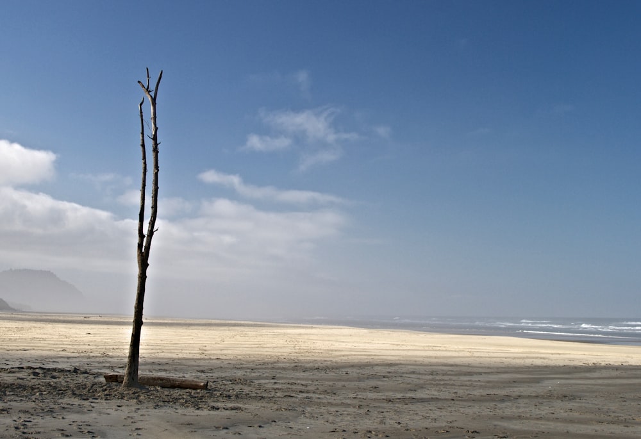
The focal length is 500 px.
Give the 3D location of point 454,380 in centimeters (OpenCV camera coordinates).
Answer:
(350, 422, 1321)

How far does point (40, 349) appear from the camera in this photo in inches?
640

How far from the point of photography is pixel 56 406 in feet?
25.8

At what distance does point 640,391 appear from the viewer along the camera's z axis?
12.8 m

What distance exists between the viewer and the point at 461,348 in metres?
25.0

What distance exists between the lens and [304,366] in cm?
1488

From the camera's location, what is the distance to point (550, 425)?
27.4ft

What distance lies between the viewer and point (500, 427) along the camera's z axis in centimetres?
802

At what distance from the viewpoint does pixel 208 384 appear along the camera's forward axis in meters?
10.5

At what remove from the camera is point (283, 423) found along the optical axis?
7668mm

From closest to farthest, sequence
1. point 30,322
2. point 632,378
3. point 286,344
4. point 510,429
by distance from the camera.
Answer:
point 510,429 → point 632,378 → point 286,344 → point 30,322

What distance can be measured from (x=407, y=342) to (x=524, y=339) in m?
13.9

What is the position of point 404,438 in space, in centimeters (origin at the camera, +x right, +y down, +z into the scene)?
(118, 308, 709)

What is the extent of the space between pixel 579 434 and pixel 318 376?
652cm

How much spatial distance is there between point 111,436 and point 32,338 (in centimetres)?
1711

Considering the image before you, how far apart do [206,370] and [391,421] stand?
642 centimetres

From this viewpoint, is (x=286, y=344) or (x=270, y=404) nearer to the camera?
(x=270, y=404)

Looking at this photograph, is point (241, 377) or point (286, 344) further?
point (286, 344)

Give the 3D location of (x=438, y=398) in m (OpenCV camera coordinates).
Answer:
(2.46, 3.71, 10.47)

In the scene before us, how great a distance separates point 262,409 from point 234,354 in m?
9.09

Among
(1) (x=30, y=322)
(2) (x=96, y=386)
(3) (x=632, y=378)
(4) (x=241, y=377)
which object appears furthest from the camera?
(1) (x=30, y=322)

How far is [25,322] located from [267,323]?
27.4 metres

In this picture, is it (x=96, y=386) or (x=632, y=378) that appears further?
(x=632, y=378)
